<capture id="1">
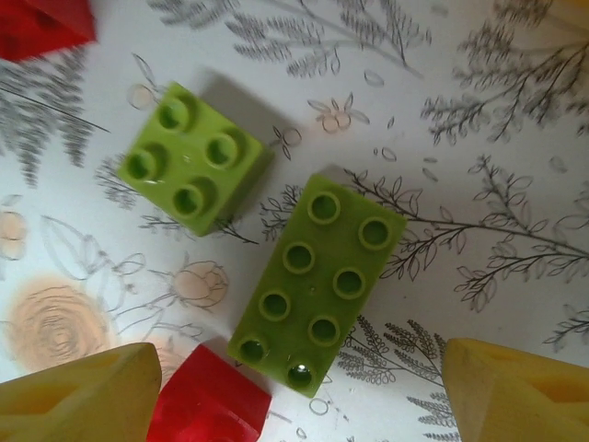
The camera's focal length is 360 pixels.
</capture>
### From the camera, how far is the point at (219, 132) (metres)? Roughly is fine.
0.10 meters

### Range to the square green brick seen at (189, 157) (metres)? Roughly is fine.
0.10 meters

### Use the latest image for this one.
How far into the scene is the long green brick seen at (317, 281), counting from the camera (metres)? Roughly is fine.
0.11 meters

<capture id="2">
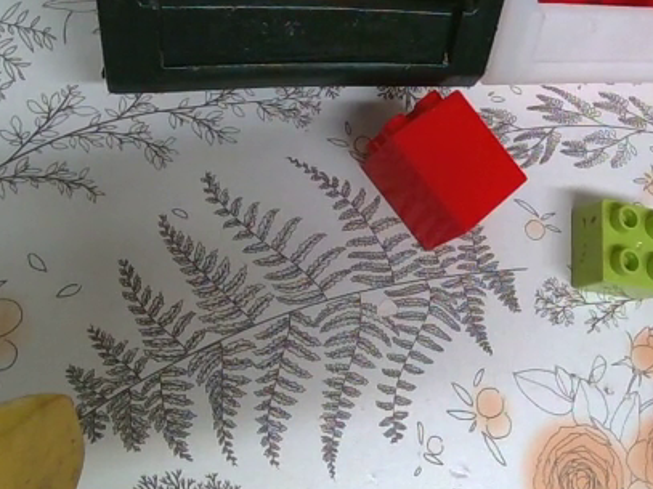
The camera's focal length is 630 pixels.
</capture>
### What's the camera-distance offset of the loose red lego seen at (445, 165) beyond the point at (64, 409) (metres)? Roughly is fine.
0.10 meters

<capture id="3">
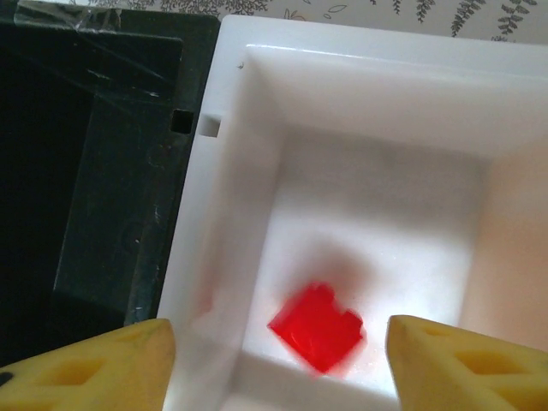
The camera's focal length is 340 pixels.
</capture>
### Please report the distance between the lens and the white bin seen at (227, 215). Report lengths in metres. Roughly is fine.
0.12 meters

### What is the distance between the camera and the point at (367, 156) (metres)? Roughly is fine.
0.17 meters

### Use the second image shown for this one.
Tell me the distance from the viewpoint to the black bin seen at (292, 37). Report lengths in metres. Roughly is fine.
0.18 meters

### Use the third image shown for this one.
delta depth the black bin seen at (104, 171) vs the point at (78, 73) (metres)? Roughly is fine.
0.03 meters

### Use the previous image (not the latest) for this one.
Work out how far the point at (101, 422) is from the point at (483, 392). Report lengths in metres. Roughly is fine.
0.12 meters

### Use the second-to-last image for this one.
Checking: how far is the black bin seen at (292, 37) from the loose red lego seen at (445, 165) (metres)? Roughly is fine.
0.06 meters

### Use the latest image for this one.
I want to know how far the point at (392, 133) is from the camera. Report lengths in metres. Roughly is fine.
0.15 meters

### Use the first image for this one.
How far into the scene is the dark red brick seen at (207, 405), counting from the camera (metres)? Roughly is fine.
0.10 meters

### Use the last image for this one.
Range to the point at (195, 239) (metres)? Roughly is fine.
0.10 meters

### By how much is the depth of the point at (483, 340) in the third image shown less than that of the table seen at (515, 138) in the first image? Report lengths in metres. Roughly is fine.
0.03 meters

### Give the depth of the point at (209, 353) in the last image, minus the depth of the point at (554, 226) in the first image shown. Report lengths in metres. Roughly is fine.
0.02 meters

